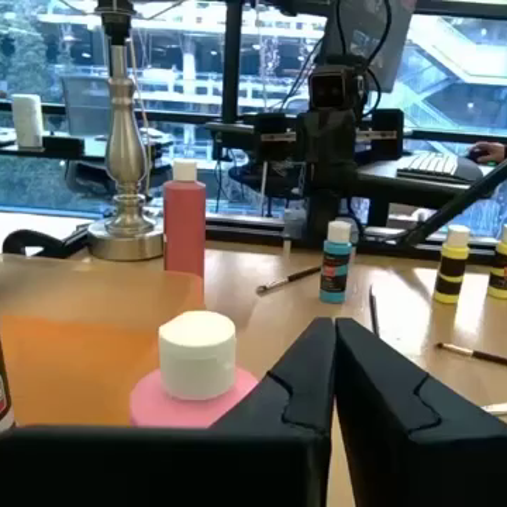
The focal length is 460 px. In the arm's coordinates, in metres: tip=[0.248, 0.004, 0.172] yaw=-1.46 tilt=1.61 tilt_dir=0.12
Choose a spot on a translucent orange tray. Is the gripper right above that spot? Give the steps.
Translucent orange tray: pixel (82, 310)
Spot straight below the gripper: below the picture
Error right in the picture ≈ -0.219 m
Error up in the picture ≈ 0.346 m
Picture right, in the arm's axes = (cos(yaw), sin(yaw)) = (cos(-1.46), sin(-1.46)) = (0.111, -0.994)
Picture up, in the arm's axes = (-sin(yaw), cos(yaw)) = (0.994, 0.111)
Move = error right × picture right + error up × picture up = -0.219 × (0.111, -0.994) + 0.346 × (0.994, 0.111) = (0.320, 0.256) m
Target = tip + move = (0.248, 0.004) + (0.320, 0.256) = (0.568, 0.260) m
Length of the move = √(0.320² + 0.256²) = 0.410 m
Lined up (within 0.02 m)? 0.410 ≥ 0.02, so no
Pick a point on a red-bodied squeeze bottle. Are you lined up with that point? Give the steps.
Red-bodied squeeze bottle: pixel (182, 190)
Spot straight below the gripper: below the picture
Error right in the picture ≈ -0.125 m
Error up in the picture ≈ 0.396 m
Picture right, in the arm's axes = (cos(yaw), sin(yaw)) = (cos(-1.46), sin(-1.46)) = (0.111, -0.994)
Picture up, in the arm's axes = (-sin(yaw), cos(yaw)) = (0.994, 0.111)
Move = error right × picture right + error up × picture up = -0.125 × (0.111, -0.994) + 0.396 × (0.994, 0.111) = (0.380, 0.168) m
Target = tip + move = (0.248, 0.004) + (0.380, 0.168) = (0.628, 0.172) m
Length of the move = √(0.380² + 0.168²) = 0.415 m
Lined up (within 0.02 m)? 0.415 ≥ 0.02, so no
